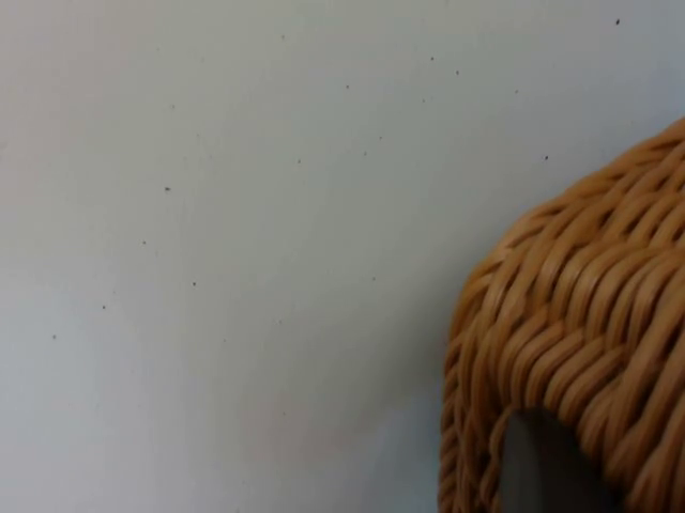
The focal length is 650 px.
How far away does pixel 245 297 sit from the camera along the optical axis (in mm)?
186

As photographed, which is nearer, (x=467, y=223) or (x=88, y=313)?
(x=88, y=313)

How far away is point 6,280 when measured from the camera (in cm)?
14.6

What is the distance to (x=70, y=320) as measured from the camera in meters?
0.156

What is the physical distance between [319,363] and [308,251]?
0.038 metres

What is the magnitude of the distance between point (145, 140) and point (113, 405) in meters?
0.067

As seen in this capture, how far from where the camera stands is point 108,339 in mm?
163

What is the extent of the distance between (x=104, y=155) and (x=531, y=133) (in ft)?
0.538

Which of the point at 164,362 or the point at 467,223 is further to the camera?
the point at 467,223

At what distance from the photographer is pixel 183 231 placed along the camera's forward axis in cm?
17.0

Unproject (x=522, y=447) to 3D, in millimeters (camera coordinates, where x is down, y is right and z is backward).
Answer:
(27, 26, -99)

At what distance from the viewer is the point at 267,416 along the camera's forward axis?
0.659 ft

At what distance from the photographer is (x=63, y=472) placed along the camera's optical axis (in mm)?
162

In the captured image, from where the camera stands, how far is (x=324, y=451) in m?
0.220

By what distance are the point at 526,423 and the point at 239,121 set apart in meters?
0.109

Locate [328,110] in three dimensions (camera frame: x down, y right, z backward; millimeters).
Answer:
(-46, -5, -191)

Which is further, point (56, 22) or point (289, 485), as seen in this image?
point (289, 485)

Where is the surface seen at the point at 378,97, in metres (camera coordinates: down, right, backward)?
(-0.053, 0.010, -0.202)

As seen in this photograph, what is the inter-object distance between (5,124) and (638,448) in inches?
5.34

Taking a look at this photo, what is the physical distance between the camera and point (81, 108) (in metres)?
0.149
